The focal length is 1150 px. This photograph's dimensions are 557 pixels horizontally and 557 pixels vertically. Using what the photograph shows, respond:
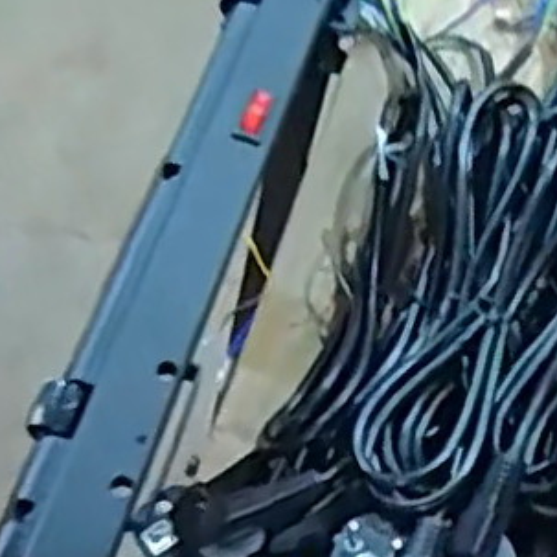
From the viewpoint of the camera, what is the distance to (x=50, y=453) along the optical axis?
0.438 metres

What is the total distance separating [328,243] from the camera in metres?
0.630

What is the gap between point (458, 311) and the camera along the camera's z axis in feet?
1.754

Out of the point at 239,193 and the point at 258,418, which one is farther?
the point at 258,418

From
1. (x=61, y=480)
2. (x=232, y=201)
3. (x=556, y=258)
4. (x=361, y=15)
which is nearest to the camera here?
(x=61, y=480)

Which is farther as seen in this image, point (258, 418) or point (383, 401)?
point (258, 418)

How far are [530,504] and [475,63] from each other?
0.980 ft

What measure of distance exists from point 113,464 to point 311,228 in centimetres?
23.4

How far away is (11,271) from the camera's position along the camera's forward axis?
1.722 meters

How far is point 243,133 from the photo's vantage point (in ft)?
1.675

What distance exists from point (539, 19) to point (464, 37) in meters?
0.048

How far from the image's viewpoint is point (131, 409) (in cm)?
45.8

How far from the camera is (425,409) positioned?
1.711 ft

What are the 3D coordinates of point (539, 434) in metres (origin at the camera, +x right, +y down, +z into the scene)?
(0.118, 0.071, 0.513)

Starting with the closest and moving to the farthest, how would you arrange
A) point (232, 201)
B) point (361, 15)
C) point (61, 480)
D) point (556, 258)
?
1. point (61, 480)
2. point (232, 201)
3. point (556, 258)
4. point (361, 15)

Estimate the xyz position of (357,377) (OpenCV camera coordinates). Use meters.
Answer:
(0.037, 0.046, 0.536)

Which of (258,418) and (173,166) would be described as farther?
(258,418)

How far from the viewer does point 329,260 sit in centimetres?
62.9

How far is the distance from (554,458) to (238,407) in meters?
0.166

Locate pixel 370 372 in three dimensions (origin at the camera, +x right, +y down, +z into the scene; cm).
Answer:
(4.3, 4.4, 53.8)

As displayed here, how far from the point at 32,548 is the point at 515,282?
0.843 feet

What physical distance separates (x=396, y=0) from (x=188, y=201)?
0.908ft

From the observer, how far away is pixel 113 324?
466 millimetres
